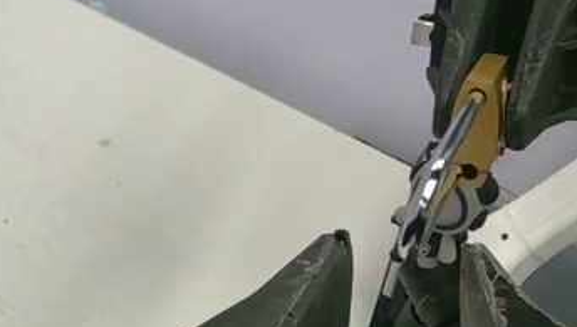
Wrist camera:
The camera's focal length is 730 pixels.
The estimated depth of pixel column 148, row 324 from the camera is 657 mm.
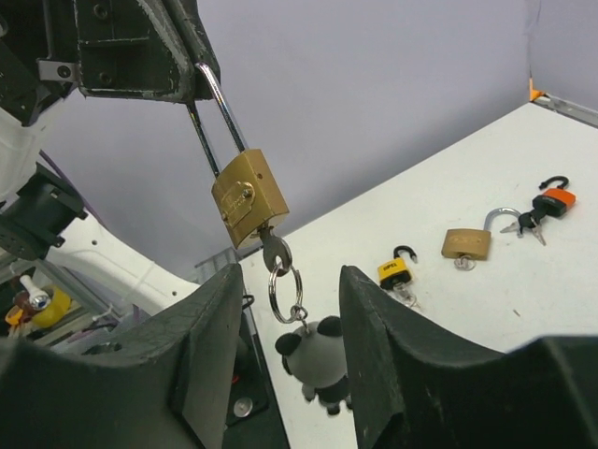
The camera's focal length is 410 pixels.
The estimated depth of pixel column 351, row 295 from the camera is 113 mm.
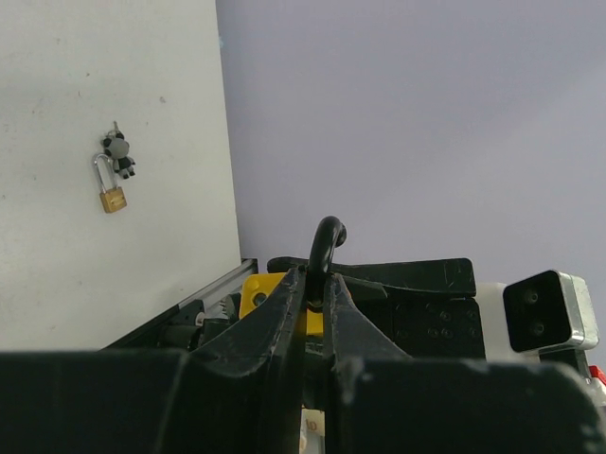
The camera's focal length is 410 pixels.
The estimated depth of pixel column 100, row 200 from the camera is 531 mm.
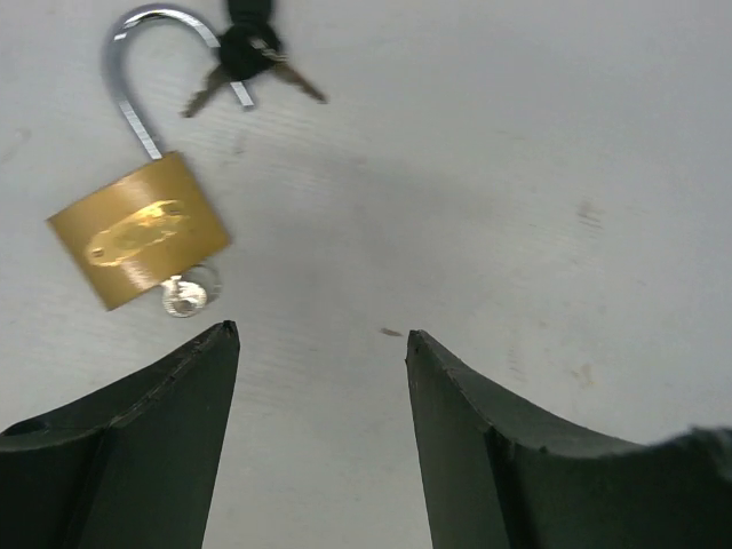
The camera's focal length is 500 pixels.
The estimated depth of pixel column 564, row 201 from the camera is 281 mm.
